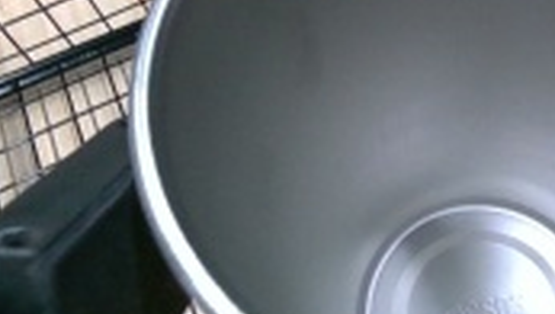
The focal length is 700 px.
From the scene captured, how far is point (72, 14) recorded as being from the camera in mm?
259

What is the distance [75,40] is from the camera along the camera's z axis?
253 mm

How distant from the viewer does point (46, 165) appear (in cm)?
22.7

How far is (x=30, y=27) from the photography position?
0.26 m

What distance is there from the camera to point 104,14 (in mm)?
256

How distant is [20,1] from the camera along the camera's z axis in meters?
0.27

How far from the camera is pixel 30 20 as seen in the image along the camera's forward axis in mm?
261

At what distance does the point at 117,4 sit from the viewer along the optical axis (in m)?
0.26

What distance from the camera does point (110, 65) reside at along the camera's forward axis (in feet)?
0.79
